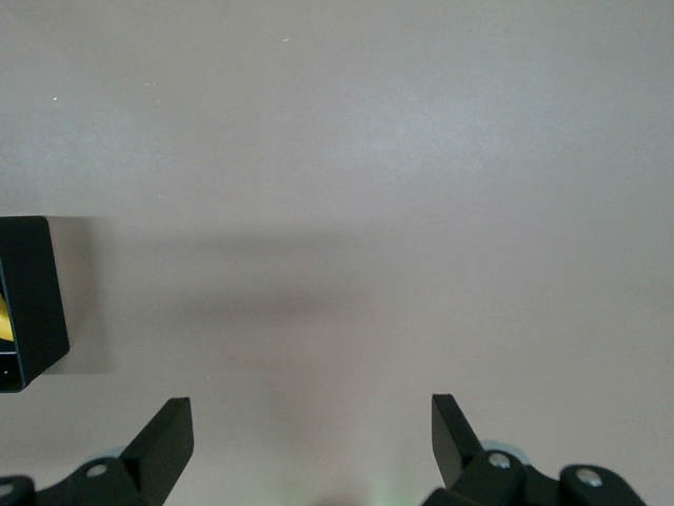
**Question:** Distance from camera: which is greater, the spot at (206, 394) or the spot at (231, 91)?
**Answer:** the spot at (206, 394)

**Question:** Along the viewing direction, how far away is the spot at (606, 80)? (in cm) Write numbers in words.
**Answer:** fifty-three centimetres

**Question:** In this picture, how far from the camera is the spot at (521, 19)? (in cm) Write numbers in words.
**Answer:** fifty-three centimetres

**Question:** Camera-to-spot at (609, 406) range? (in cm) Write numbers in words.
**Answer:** sixty-two centimetres

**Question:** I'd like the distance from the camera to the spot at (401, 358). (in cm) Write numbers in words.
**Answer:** sixty-three centimetres

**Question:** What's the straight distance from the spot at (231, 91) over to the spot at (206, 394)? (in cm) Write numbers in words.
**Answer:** forty-seven centimetres

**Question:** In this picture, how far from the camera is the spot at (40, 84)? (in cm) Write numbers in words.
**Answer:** fifty-eight centimetres

